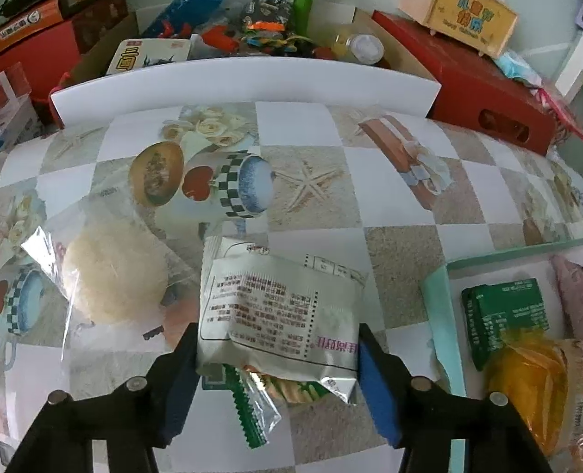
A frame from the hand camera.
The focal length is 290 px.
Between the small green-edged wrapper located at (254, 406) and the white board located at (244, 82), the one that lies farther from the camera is the white board.
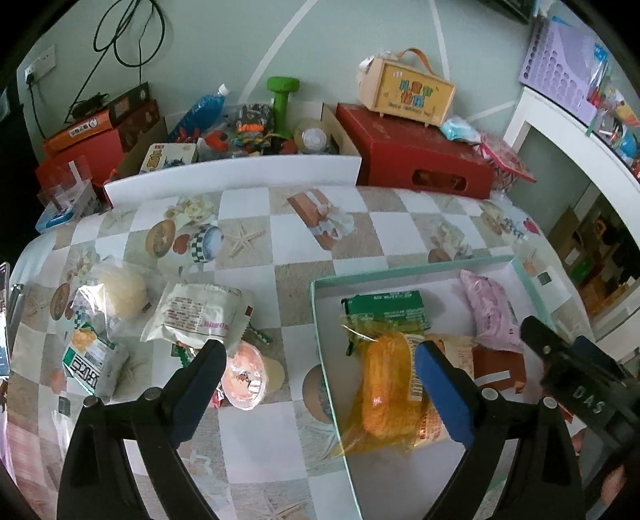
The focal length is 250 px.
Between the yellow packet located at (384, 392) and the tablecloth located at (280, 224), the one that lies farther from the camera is the tablecloth.
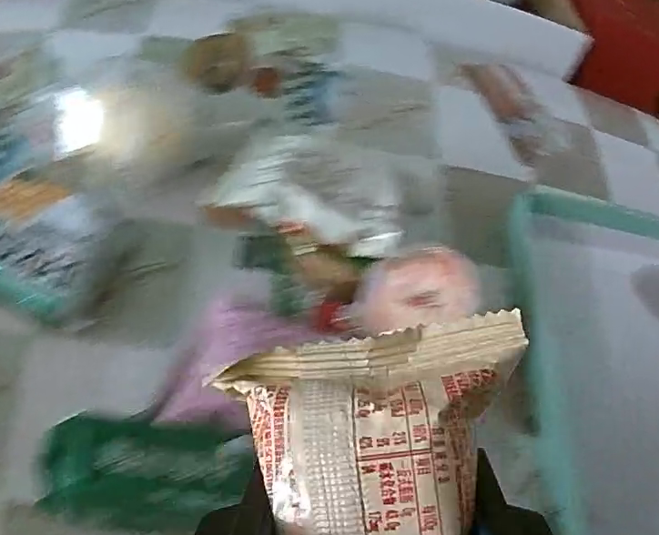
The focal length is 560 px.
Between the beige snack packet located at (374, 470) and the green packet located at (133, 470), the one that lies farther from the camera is the green packet.
